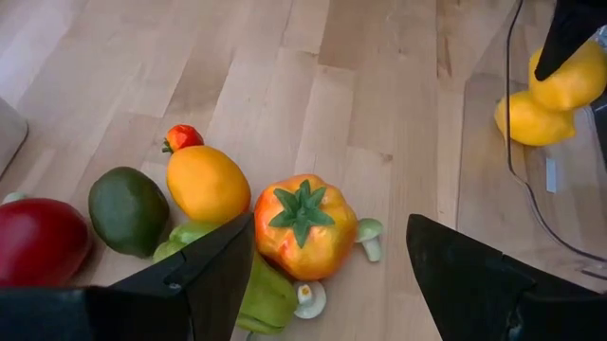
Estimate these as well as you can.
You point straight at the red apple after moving eight inches to the left and two inches down.
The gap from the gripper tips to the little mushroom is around six inches.
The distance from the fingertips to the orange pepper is four inches.
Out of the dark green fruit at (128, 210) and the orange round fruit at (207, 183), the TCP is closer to the orange round fruit.
